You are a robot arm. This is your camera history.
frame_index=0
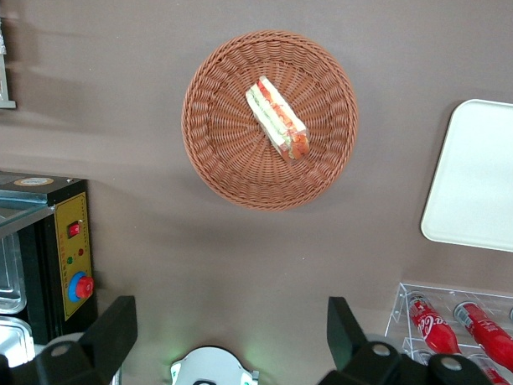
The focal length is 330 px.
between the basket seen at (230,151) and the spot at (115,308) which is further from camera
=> basket seen at (230,151)
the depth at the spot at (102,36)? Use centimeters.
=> 57.5
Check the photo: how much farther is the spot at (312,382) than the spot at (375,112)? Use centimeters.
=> 15.7
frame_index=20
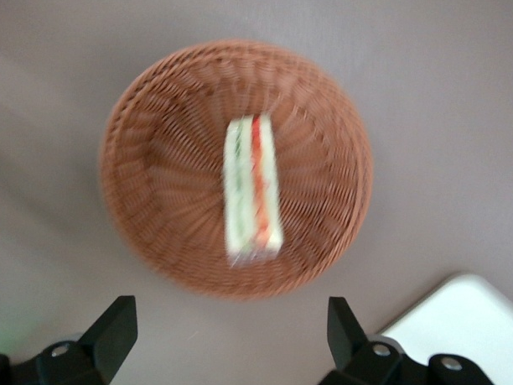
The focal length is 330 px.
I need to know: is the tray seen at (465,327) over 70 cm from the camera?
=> No.
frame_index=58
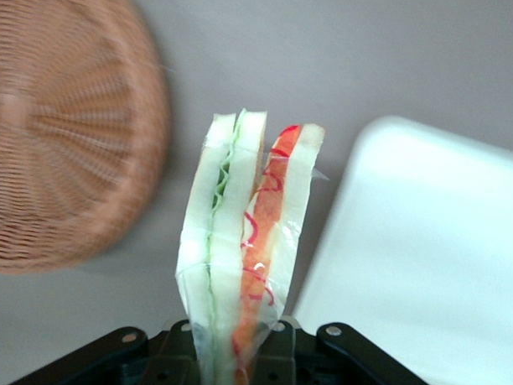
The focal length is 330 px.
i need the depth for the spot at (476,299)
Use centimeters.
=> 34.7
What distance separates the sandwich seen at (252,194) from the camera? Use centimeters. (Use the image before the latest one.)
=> 31.1
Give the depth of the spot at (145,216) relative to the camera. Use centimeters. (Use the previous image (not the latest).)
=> 39.4
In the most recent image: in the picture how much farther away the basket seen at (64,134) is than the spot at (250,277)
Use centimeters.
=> 19.7
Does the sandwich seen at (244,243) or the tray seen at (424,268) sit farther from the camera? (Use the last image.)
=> tray
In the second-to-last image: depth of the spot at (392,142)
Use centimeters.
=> 38.0
